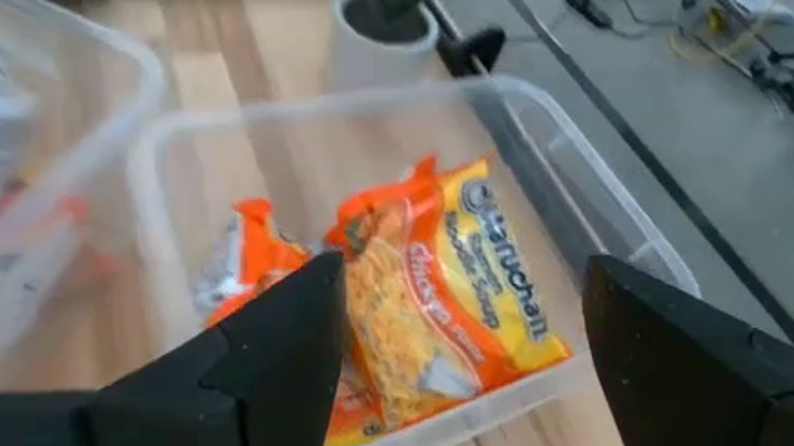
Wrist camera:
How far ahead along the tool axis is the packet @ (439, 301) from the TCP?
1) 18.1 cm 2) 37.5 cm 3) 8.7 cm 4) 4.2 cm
1)
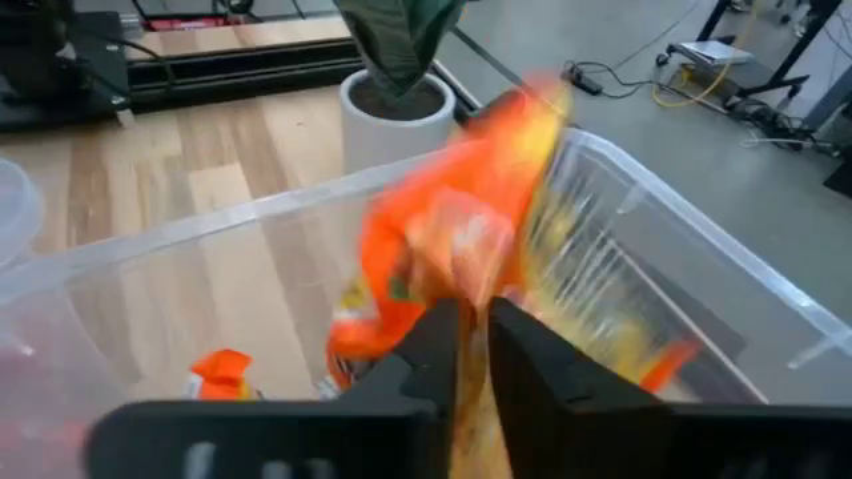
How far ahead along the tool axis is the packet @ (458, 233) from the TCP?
1.0 cm
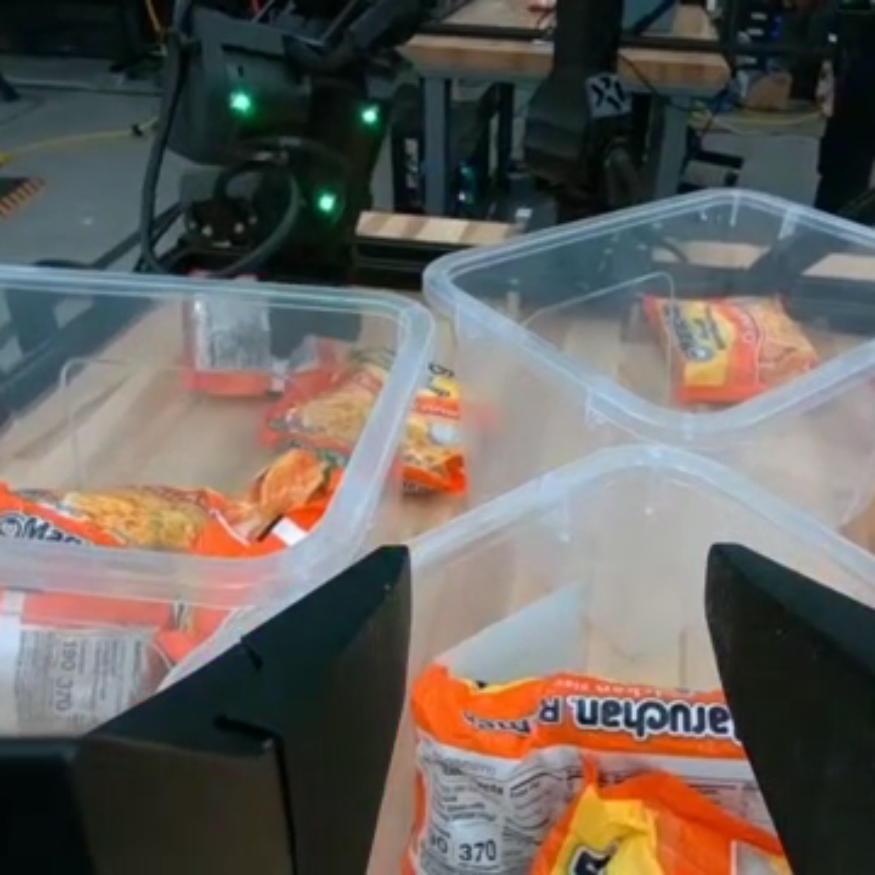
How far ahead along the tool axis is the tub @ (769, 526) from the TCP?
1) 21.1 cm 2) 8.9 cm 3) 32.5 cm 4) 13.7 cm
4)
